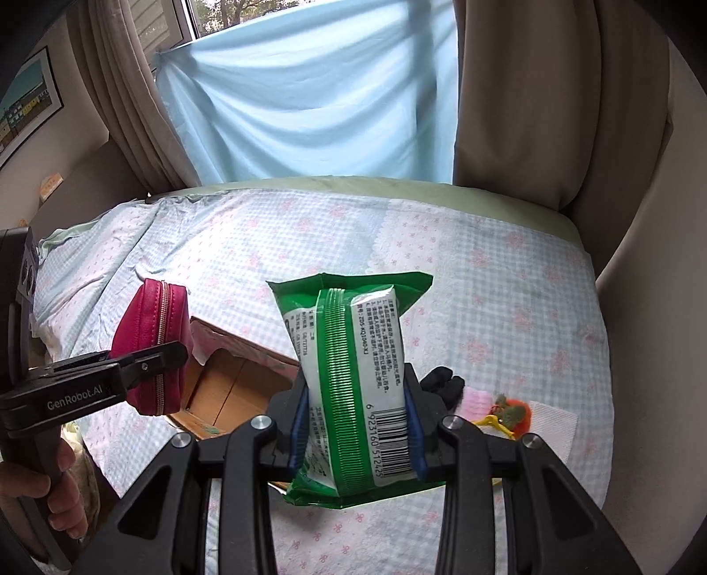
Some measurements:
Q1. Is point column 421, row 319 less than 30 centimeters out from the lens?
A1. No.

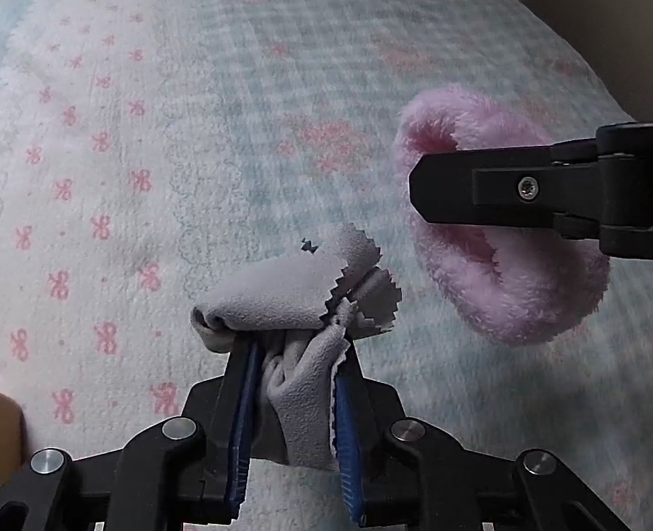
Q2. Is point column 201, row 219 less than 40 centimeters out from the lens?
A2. Yes.

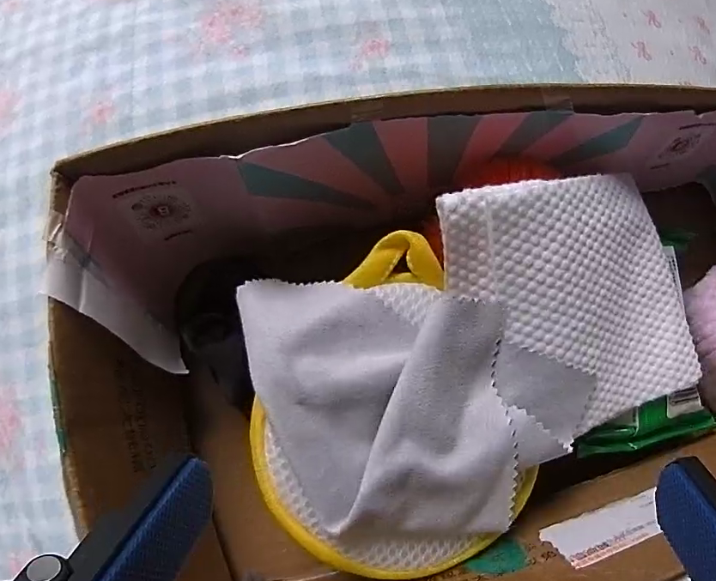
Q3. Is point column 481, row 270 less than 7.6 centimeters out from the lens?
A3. No.

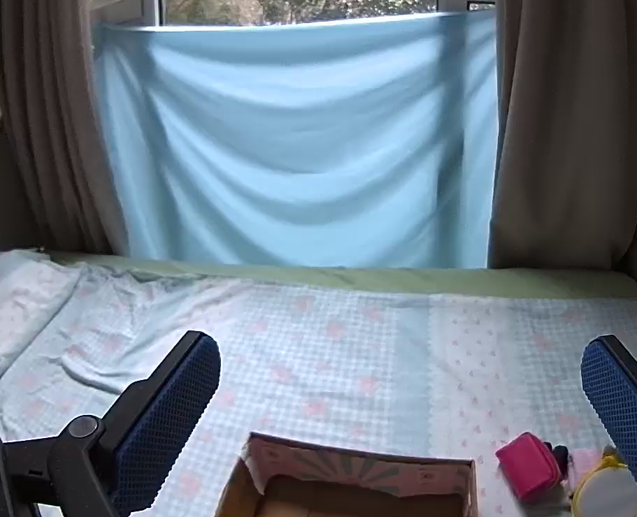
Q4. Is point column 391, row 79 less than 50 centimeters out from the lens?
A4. No.

